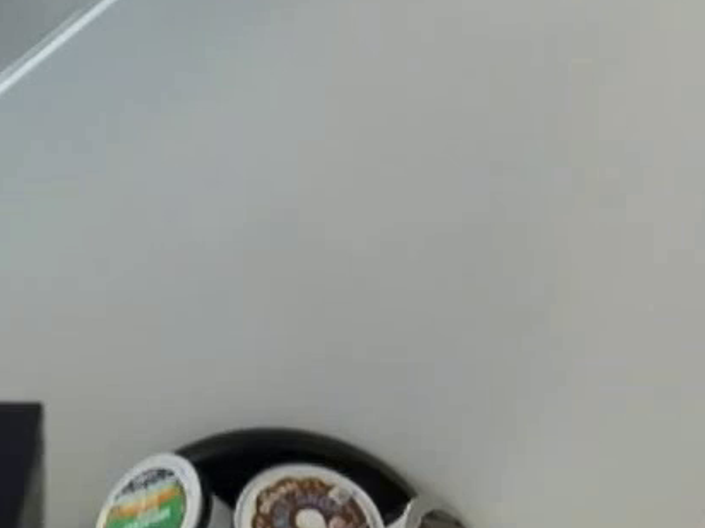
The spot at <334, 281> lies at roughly 49.0 centimeters from the camera.
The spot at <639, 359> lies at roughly 50.9 centimeters from the camera.
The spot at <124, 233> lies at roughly 47.7 centimeters from the camera.
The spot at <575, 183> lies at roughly 48.5 centimeters from the camera.
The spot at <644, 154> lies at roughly 48.4 centimeters from the camera.
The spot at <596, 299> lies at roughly 50.0 centimeters from the camera.
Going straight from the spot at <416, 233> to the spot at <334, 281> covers 3.6 centimeters.
